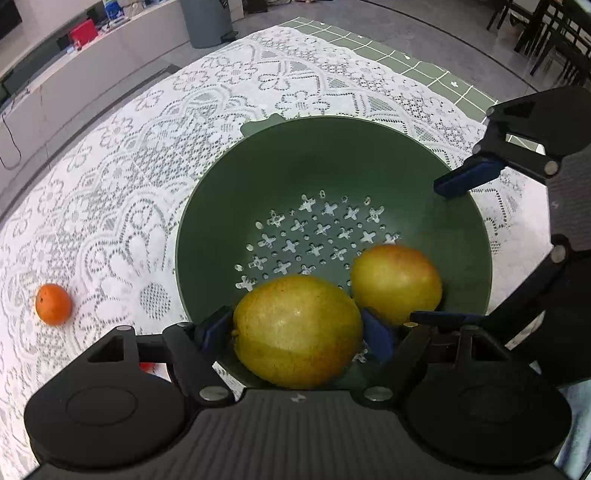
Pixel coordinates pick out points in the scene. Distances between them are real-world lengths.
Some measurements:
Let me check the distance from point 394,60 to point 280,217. Approximately 361 millimetres.
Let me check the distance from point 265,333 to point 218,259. Approximately 93 millimetres.
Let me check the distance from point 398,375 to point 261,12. Approximately 2075 millimetres.
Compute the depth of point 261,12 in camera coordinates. Approximately 1406 millimetres.
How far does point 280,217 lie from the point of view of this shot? Approximately 244 millimetres.
